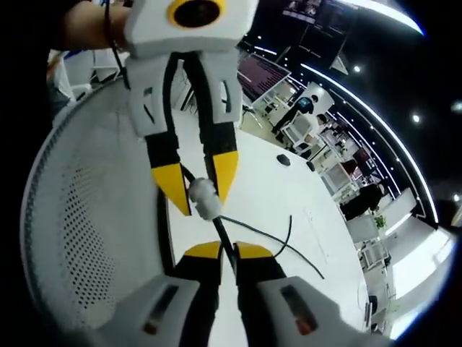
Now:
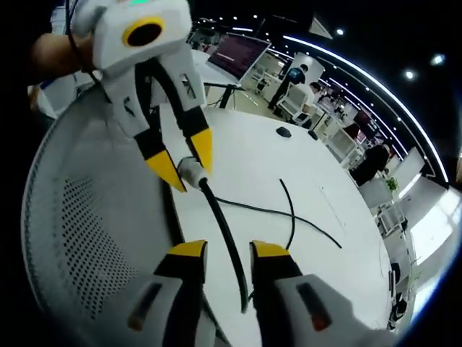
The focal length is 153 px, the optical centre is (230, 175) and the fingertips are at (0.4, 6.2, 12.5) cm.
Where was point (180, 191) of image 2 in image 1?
[184, 213]
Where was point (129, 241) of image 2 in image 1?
[122, 247]
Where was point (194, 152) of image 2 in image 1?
[211, 175]
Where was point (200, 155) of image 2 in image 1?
[219, 180]
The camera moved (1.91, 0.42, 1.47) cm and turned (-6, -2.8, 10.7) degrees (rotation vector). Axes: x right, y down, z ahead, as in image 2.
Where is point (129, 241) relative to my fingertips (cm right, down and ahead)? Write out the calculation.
Same point in image 1: (122, 247)
Lens distortion: too large to triangulate
Depth ≈ 20.9 cm
Right of the camera ≈ -18.0 cm
Down from the camera ≈ 11.8 cm
From the fingertips = (right, down, depth) - fingertips = (-18.0, 11.8, 20.9) - (0.4, 6.2, 12.5) = (-18.4, 5.6, 8.4) cm
Between the fingers? no
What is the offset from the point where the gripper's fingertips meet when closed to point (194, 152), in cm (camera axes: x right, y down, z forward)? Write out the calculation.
Same point in image 1: (211, 175)
Lens distortion: small
Without the rotation = (211, 175) rotated by (6, 2.8, -10.7) degrees = (217, 162)
Parallax in x = 217 - 194 = 23 px
Pixels from centre = 217 - 230 = -13 px
Depth = (focal length × move right - pixels from centre × move ahead) / parallax = (153 × 1.91 - (-13) × 1.47) / 23 = (292.23 - (-19.11)) / 23 = 311.34 / 23 = 13.5 cm
Right of the camera = (x - centre x) × depth / focal length = (194 - 230) × 13.5 / 153 = -3.2 cm
Down from the camera = (y - centre y) × depth / focal length = (152 - 175) × 13.5 / 153 = -2.0 cm
From the fingertips = (right, down, depth) - fingertips = (-3.2, -2.0, 13.5) - (0.4, 6.2, 12.5) = (-3.6, -8.2, 1.0) cm
Between the fingers? no
